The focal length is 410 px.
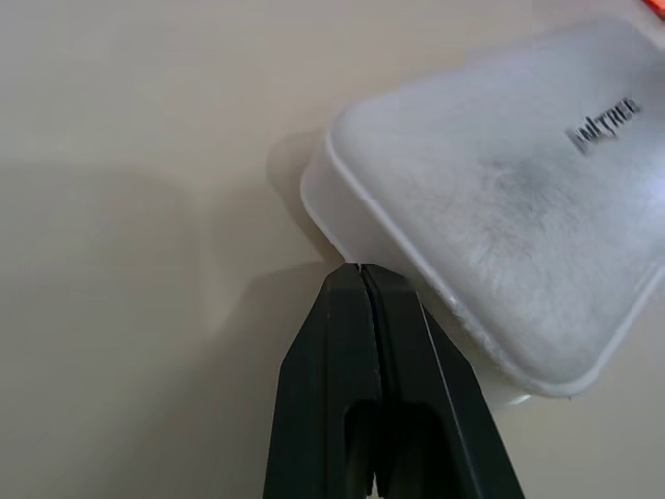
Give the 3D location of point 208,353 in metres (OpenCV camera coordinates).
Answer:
(-0.027, 0.022, 0.088)

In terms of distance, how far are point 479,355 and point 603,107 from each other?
10.4 centimetres

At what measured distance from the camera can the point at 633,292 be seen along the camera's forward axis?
0.315 feet

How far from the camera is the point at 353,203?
91 mm

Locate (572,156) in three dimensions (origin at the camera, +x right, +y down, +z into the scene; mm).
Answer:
(67, -27, 114)

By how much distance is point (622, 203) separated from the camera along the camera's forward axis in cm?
11.2

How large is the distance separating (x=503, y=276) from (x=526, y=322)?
0.010 meters

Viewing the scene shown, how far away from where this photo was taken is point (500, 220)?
9.2 centimetres

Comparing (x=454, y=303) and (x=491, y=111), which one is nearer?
(x=454, y=303)

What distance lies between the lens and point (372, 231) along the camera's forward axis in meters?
0.089

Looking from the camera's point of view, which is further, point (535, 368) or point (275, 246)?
point (275, 246)

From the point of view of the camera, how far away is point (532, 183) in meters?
0.103

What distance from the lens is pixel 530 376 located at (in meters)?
0.078

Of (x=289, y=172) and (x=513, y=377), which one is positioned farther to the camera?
(x=289, y=172)

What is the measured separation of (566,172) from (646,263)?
0.031 m

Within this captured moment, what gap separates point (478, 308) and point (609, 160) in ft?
0.252

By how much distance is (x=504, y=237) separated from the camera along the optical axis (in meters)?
0.090

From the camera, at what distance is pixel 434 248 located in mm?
83

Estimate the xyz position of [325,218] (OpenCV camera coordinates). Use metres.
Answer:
(-0.002, -0.008, 0.100)

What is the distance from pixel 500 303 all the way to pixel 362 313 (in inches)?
1.19

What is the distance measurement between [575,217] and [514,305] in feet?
0.123
